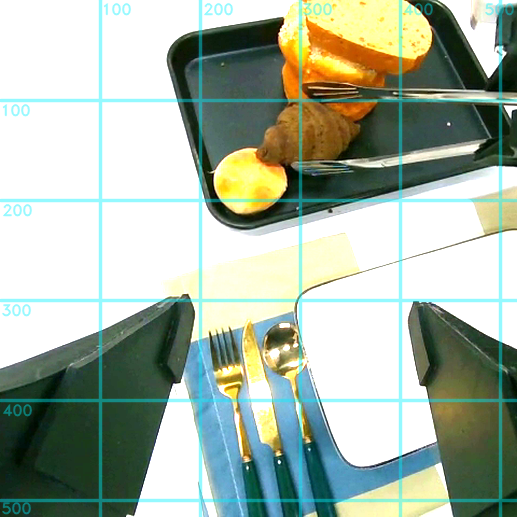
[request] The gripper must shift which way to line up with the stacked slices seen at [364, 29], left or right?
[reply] The stacked slices seen at [364, 29] lies to the gripper's right.
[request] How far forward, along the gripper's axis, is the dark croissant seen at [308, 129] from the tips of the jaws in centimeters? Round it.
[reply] The gripper's remaining advance to be level with the dark croissant seen at [308, 129] is 26 cm.
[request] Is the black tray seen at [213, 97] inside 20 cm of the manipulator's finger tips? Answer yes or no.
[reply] No.
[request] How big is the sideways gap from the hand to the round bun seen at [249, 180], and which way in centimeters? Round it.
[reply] The lateral shift required before the jaws line up with the round bun seen at [249, 180] is 6 cm left.
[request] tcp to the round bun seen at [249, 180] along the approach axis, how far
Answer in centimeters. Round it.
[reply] The axial distance from the jaws to the round bun seen at [249, 180] is 22 cm.
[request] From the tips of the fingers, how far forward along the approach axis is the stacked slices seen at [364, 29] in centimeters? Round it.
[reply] Along the gripper's pointing direction, the stacked slices seen at [364, 29] lies ahead of the fingertips by 31 cm.
